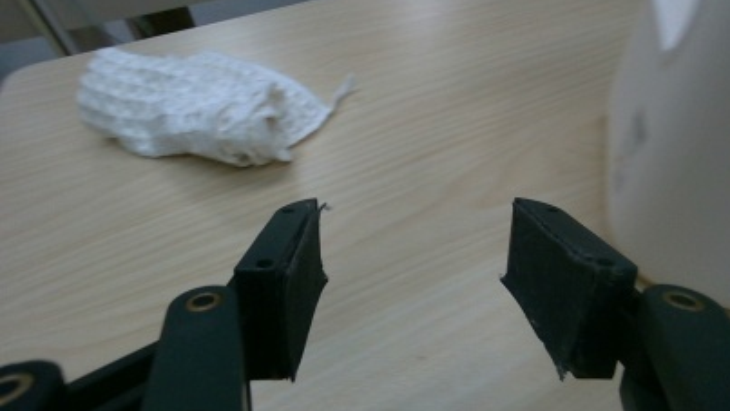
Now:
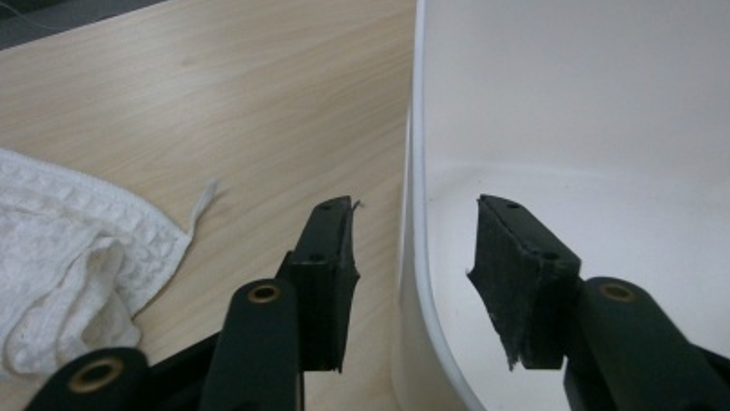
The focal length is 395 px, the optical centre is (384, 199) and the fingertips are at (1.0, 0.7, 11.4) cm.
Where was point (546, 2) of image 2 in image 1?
out of view
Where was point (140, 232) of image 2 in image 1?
[297, 99]
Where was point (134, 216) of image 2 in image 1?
[292, 90]
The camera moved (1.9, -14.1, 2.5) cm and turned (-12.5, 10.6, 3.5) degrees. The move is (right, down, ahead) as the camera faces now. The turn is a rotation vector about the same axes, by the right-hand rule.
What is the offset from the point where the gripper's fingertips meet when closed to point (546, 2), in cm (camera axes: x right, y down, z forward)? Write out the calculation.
Same point in image 1: out of view, so can't triangulate
Depth ≈ 21.3 cm
Right of the camera = (x - centre x) · depth / focal length = (546 - 384) · 21.3 / 395 = 8.7 cm
Down from the camera = (y - centre y) · depth / focal length = (2 - 199) · 21.3 / 395 = -10.6 cm
Offset = (right, down, depth) - fingertips = (8.7, -10.6, 21.3) - (1.0, 0.7, 11.4) = (7.7, -11.3, 9.9) cm
Between the fingers? no
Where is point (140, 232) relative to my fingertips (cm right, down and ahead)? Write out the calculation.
Same point in image 1: (297, 99)
Lens distortion: small
Corrected for the turn = (297, 99) rotated by (12.5, -10.6, -3.5) degrees = (194, -1)
Parallax in y = -1 - 232 = -233 px
Pixels from centre = -1 - 199 = -200 px
Depth = (focal length · move down - pixels from centre · move ahead) / parallax = (395 · (-14.1) - (-200) · 2.5) / (-233) = (-5569.5 - (-500)) / (-233) = -5069.5 / (-233) = 21.8 cm
Right of the camera = (x - centre x) · depth / focal length = (140 - 384) · 21.8 / 395 = -13.5 cm
Down from the camera = (y - centre y) · depth / focal length = (232 - 199) · 21.8 / 395 = 1.8 cm
Offset = (right, down, depth) - fingertips = (-13.5, 1.8, 21.8) - (1.0, 0.7, 11.4) = (-14.5, 1.1, 10.4) cm
Between the fingers? no
